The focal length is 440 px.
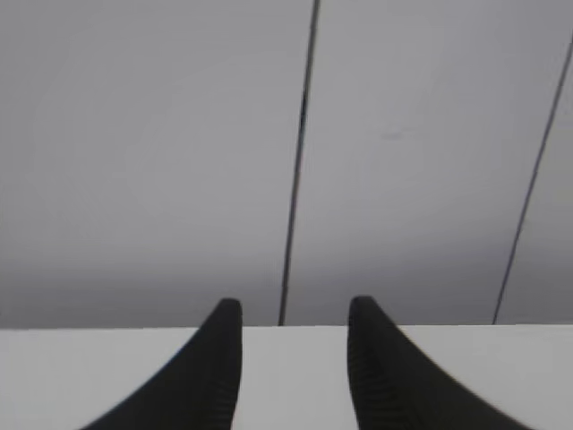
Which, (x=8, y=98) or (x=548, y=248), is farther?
(x=548, y=248)

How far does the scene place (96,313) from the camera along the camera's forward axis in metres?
0.631

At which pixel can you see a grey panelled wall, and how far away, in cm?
(161, 162), 56.7 cm

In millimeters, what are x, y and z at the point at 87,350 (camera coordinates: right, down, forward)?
(-212, 160, 472)

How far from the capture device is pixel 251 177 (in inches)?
23.04

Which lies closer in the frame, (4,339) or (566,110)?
(4,339)

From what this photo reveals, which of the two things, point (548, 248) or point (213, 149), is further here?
point (548, 248)

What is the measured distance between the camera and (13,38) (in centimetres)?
49.9

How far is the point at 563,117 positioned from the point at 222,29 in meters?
0.466

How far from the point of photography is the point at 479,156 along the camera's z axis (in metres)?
0.609

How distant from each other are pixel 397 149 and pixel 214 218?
0.871ft

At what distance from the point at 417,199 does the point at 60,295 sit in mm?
515

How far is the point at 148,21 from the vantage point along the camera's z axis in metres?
0.505

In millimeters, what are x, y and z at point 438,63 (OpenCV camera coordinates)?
(191, -173, 558)

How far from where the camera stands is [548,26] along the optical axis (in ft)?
1.819

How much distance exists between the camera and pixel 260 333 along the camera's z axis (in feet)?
1.714

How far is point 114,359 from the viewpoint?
463mm

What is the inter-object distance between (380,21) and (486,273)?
1.335 feet
